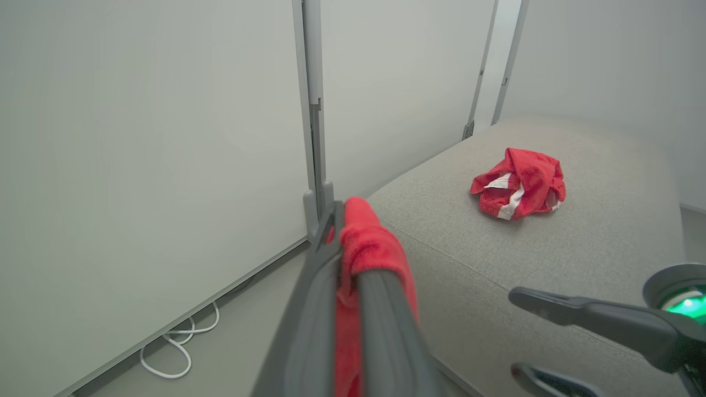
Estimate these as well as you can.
I want the one farther from the camera, the point at (206, 105) or the point at (455, 55). Format: JSON -> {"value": "point at (455, 55)"}
Is the point at (344, 32) at less than 2 m from the camera? Format: JSON -> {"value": true}
The point at (468, 207) to the point at (344, 32), how far? Give it in m. No need to be exact. Format: JSON -> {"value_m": 0.54}
What's the camera's distance to the point at (494, 70)? Give it in m. No need to be exact. Format: JSON -> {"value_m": 1.37}
